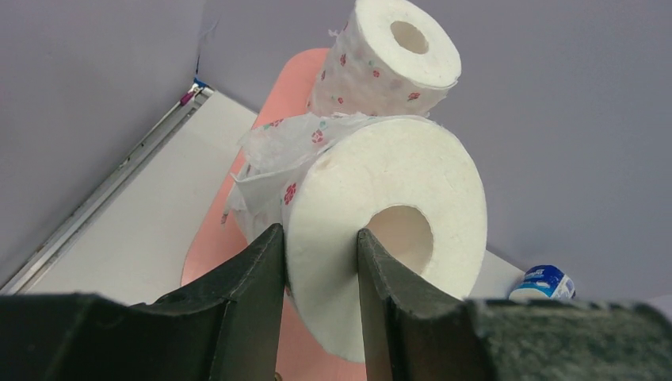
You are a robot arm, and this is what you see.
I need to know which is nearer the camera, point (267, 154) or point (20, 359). Point (20, 359)
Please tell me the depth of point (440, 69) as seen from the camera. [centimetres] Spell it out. Twenty-eight centimetres
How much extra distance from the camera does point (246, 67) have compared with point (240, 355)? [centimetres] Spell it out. Sixty-four centimetres
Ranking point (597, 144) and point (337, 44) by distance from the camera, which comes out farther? Point (597, 144)
